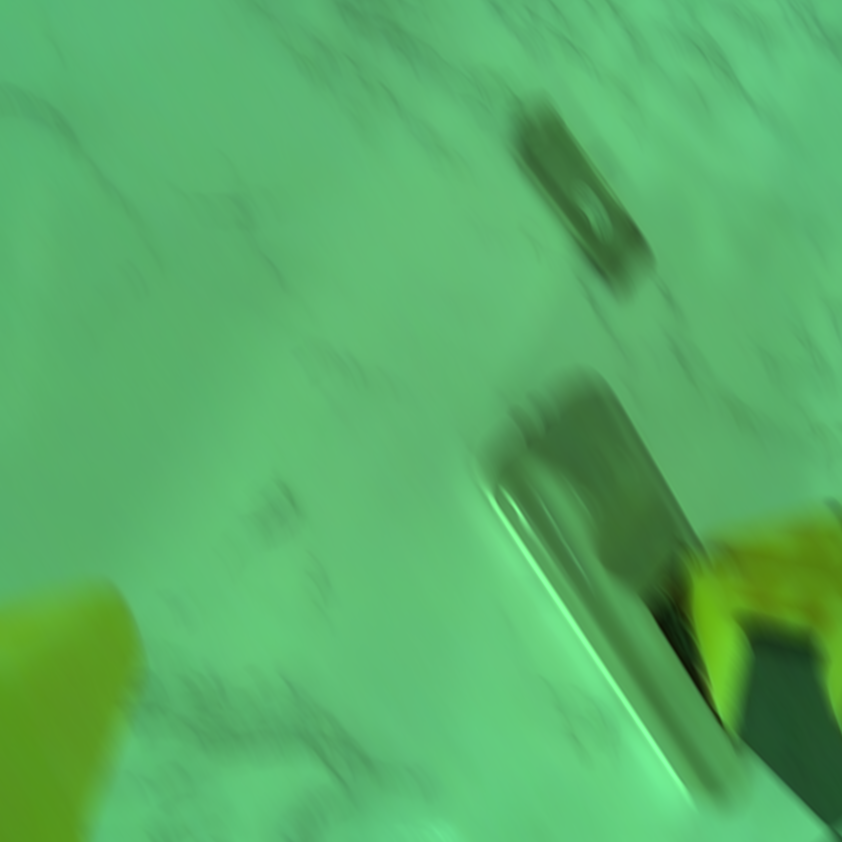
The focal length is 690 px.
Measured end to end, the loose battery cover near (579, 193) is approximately 6.0 cm.
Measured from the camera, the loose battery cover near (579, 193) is 21.8 cm away.
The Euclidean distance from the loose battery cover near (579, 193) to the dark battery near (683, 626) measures 13.5 cm.
